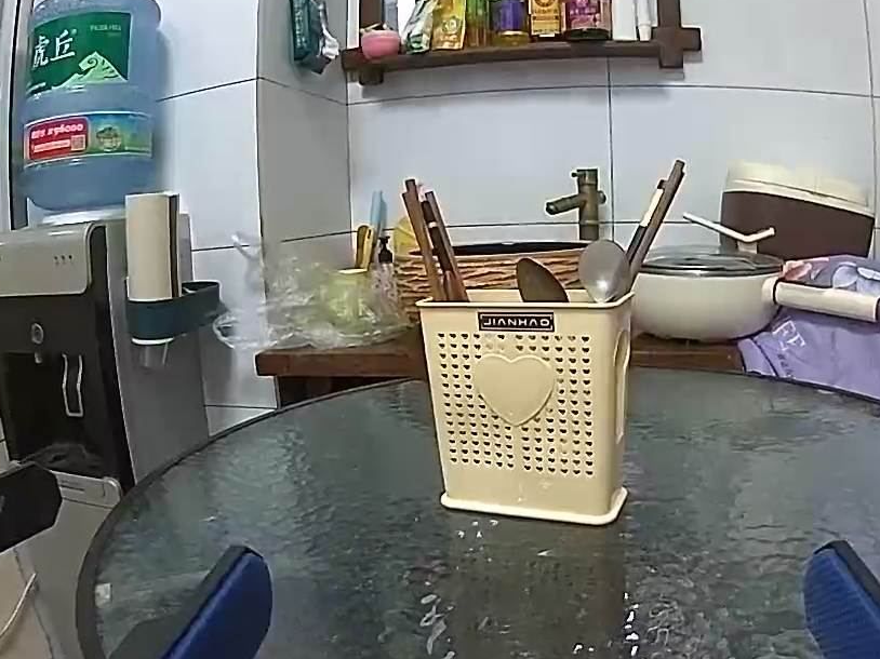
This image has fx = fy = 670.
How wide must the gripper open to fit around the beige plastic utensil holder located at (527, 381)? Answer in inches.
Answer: approx. 5.4 inches
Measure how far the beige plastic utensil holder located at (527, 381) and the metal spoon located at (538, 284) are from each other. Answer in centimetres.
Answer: approx. 7.2 centimetres
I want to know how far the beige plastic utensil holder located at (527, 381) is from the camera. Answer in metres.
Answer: approx. 0.448 metres
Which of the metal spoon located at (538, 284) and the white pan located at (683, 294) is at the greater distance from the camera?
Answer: the white pan
